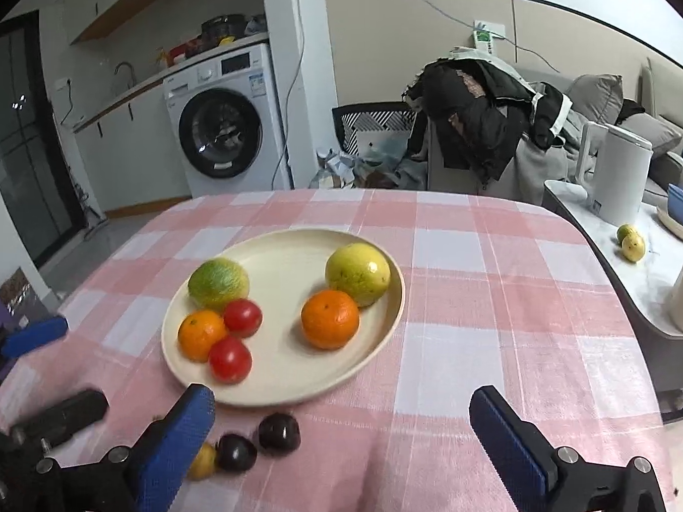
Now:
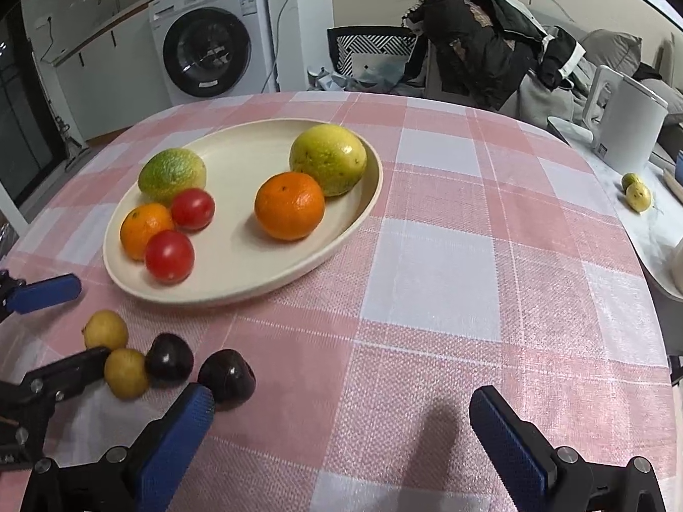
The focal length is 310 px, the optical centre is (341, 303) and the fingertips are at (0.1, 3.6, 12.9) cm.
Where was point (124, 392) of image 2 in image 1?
[195, 476]
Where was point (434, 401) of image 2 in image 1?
[456, 471]
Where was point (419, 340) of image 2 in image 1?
[441, 425]
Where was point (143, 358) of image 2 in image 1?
[212, 449]
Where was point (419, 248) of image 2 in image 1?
[437, 347]
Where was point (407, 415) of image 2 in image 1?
[435, 483]
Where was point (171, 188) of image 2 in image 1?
[220, 297]
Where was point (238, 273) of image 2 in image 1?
[291, 377]
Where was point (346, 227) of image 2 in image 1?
[379, 337]
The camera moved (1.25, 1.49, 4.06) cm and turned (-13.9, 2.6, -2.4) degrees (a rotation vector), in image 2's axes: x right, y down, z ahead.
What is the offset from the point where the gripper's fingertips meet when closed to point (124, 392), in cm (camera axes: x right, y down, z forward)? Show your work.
Same point in image 1: (195, 476)
Lens distortion: too large to triangulate
Estimated depth ≈ 11.8 cm
Right of the camera ≈ -10.5 cm
Down from the camera ≈ 4.3 cm
From the fingertips = (right, down, depth) - fingertips = (-10.5, 4.3, 11.8) - (0.1, 3.6, 12.9) = (-10.6, 0.7, -1.1) cm
Would the fingertips close on that exact spot? no
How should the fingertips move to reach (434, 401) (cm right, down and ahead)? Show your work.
Same point in image 1: (456, 471)
Lens distortion: too large to triangulate
Estimated depth ≈ 12.5 cm
Right of the camera ≈ 4.0 cm
Down from the camera ≈ 4.3 cm
From the fingertips = (right, down, depth) - fingertips = (4.0, 4.3, 12.5) - (0.1, 3.6, 12.9) = (3.9, 0.7, -0.4) cm
Would the fingertips close on that exact spot? maybe
